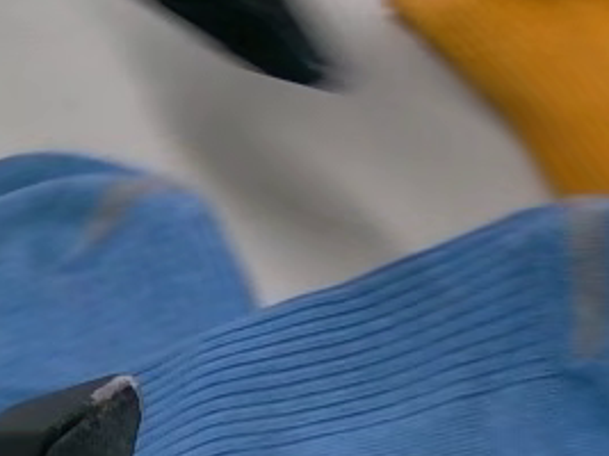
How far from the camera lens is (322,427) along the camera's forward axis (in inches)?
6.46

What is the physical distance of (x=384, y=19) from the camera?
26.5 cm

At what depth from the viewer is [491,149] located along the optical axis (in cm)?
22.4

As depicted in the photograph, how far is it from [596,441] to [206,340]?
0.258 ft

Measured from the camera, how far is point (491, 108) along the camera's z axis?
23.4cm

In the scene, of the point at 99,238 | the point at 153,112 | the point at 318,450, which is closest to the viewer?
the point at 318,450

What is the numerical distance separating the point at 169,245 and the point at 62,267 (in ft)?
0.08

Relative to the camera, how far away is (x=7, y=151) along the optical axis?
241 mm

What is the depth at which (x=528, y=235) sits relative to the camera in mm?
180

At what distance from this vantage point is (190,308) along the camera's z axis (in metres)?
0.19

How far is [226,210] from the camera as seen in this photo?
21.6 cm

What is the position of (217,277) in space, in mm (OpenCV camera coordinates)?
(-19, 11, 194)

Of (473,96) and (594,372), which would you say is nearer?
(594,372)

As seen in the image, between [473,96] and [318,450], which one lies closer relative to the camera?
[318,450]

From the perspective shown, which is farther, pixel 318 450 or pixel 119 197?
pixel 119 197

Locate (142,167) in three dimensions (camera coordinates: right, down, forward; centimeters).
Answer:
(-4.1, -1.5, 23.0)

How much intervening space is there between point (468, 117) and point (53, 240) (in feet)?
0.35

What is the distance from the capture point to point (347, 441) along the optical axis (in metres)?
0.16

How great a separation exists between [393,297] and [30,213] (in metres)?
0.09

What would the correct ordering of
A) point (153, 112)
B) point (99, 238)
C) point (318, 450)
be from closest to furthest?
1. point (318, 450)
2. point (99, 238)
3. point (153, 112)

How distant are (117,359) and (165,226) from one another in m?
0.04

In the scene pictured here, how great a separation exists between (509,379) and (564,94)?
0.09 meters

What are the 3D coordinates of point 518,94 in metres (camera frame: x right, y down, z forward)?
(0.056, -0.034, 0.235)
